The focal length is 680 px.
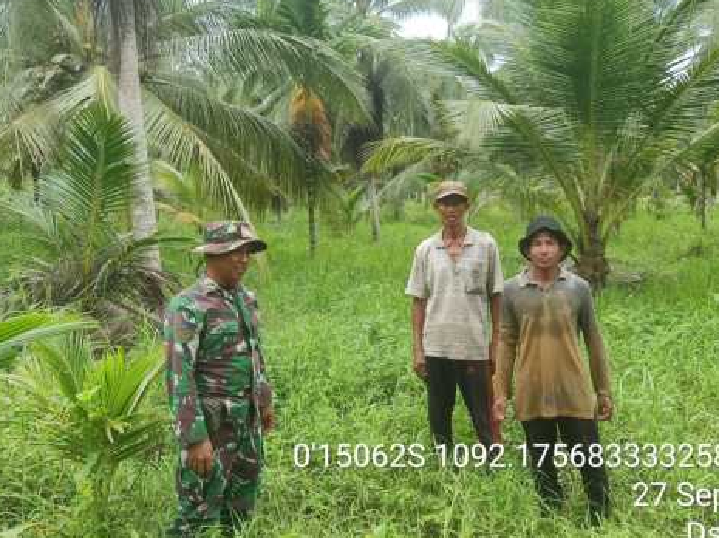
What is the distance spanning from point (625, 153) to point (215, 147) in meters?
5.19

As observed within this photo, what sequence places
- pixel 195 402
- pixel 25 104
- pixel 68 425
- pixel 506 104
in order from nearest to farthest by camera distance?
pixel 195 402 < pixel 68 425 < pixel 506 104 < pixel 25 104

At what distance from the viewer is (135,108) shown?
24.0ft

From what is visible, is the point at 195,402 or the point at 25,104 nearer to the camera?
the point at 195,402

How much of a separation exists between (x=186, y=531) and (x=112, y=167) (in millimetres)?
3523

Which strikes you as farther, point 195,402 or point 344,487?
point 344,487

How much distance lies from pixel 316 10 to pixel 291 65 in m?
1.70

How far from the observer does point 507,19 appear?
8075mm

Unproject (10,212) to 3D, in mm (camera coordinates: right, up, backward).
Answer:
(-2974, 489, -5973)

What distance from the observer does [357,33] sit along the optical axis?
13.3 m

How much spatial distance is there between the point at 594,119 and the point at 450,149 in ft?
6.35

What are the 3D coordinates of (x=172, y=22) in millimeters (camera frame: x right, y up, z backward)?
(-2429, 3217, -8866)

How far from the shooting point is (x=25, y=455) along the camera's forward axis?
358 centimetres

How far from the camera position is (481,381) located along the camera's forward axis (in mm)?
3394

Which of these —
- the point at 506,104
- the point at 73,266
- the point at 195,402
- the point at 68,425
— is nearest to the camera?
the point at 195,402

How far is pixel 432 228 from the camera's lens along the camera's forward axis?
18116 millimetres

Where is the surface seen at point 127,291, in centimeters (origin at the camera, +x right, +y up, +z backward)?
(-199, -19, -601)

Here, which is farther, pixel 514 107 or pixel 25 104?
pixel 25 104

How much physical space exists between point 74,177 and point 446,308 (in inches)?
144

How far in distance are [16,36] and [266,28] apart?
315 cm

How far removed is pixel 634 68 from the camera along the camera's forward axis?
6.44 metres

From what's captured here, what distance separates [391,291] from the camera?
790 centimetres

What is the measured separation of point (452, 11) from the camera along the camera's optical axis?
13.0m
